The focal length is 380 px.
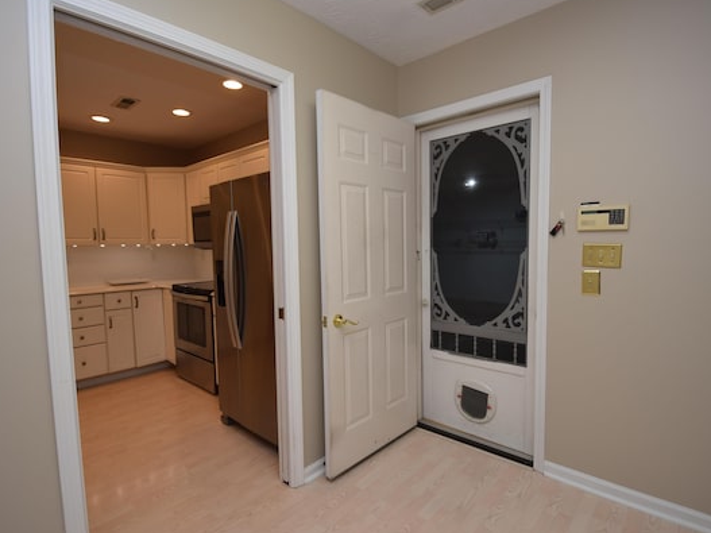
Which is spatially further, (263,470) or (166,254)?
(166,254)

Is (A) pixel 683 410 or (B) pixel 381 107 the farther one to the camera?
(B) pixel 381 107

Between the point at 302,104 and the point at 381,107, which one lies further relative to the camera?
the point at 381,107

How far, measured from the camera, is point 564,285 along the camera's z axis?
2.07m

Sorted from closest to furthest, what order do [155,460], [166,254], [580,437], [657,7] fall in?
[657,7]
[580,437]
[155,460]
[166,254]

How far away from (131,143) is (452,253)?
3.90m

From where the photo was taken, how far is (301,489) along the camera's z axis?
2.12 metres

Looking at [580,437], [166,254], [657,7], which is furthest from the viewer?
[166,254]

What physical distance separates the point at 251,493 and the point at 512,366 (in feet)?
5.68

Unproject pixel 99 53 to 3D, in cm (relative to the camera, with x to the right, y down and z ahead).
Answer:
(-158, -132, 234)

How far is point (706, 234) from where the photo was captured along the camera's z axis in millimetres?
1688

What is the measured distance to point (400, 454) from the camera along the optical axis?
246cm

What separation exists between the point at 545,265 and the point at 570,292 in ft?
0.63

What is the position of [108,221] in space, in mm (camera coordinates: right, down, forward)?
(-2653, -480, 4067)

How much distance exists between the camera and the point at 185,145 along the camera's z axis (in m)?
4.61

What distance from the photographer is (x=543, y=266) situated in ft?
7.00

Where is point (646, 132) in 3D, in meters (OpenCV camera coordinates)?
(1.40, -0.64, 1.80)

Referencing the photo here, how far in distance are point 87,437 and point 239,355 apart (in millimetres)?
1262

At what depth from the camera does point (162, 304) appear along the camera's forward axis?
167 inches

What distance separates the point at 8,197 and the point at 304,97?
1409 mm

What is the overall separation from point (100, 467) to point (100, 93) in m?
2.74

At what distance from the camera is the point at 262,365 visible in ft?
8.39

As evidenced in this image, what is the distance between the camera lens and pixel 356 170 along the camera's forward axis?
220 centimetres
